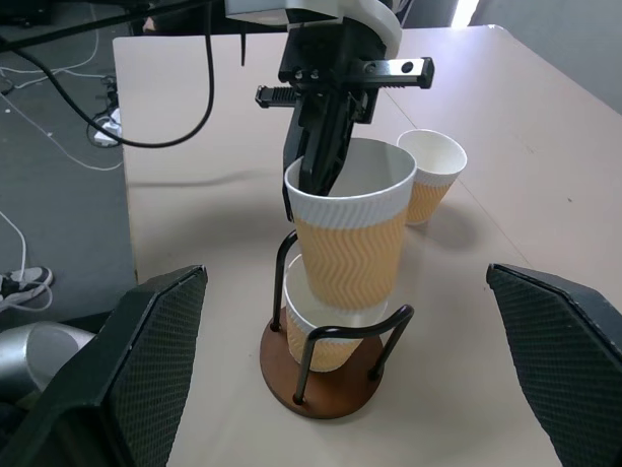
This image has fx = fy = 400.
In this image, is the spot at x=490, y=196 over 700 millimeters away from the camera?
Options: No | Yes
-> No
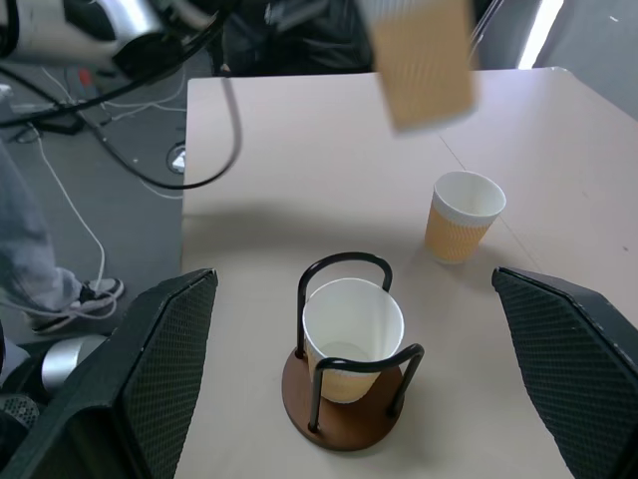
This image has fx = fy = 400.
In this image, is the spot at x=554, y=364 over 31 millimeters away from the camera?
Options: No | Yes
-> Yes
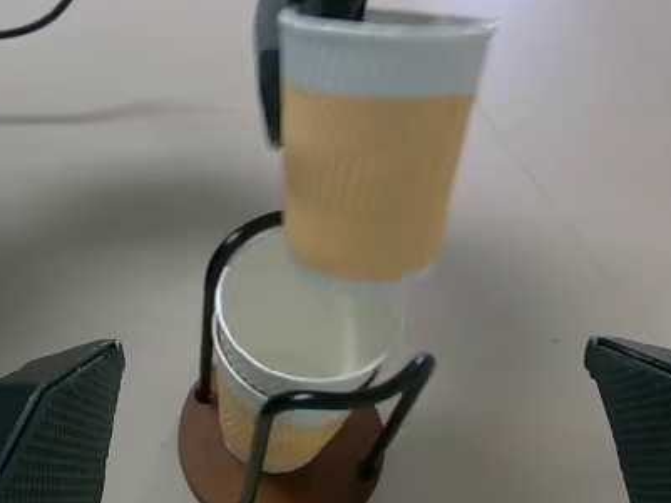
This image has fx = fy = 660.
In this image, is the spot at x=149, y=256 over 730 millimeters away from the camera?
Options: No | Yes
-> No
